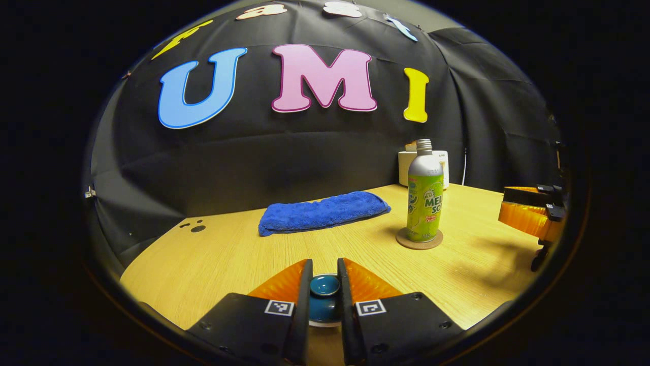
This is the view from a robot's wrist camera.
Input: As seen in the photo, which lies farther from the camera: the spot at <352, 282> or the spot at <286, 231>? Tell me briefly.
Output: The spot at <286, 231> is the more distant one.
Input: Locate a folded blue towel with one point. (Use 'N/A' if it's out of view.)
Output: <322, 212>
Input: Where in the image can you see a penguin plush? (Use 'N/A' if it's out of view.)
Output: N/A
